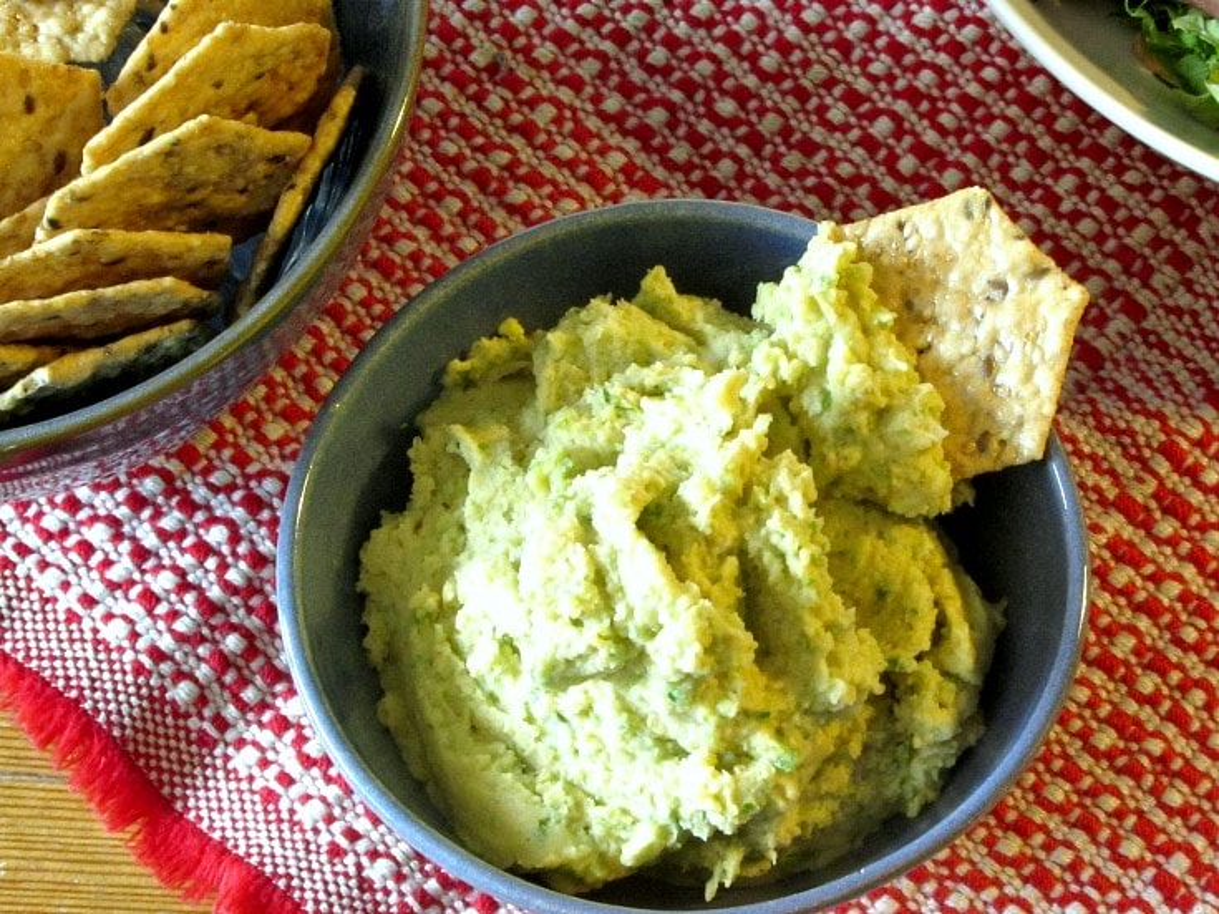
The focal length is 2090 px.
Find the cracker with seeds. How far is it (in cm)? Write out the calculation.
Location: (977, 320)
Endpoints: (927, 204), (1030, 460)
Apparent span = √((1030 − 927)² + (460 − 204)²) = 276 px
Real span ≈ 4.2 cm
Distance from the camera = focal length × real span / apparent span = 2090 × 4.2 / 276 = 31.8 cm
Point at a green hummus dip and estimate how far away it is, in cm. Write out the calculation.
Location: (679, 588)
Endpoints: (470, 846), (888, 314)
Apparent span = √((888 − 470)² + (846 − 314)²) = 677 px
Real span ≈ 10.2 cm
Distance from the camera = focal length × real span / apparent span = 2090 × 10.2 / 677 = 31.5 cm
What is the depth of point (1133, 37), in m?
0.35
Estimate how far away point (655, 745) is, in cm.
30.8
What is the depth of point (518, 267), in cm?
34.1
